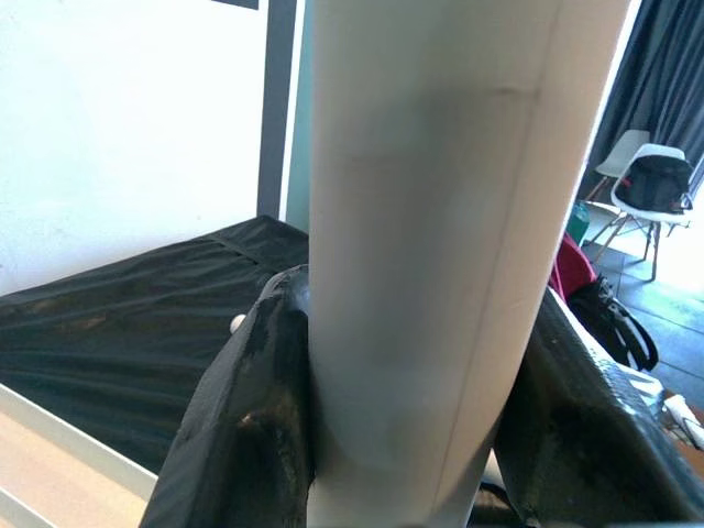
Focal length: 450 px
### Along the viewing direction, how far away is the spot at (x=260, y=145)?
811 millimetres

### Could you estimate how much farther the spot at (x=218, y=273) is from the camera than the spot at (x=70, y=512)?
355 millimetres

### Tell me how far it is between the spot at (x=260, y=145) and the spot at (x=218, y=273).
283 millimetres

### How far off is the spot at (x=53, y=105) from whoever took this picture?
499 millimetres

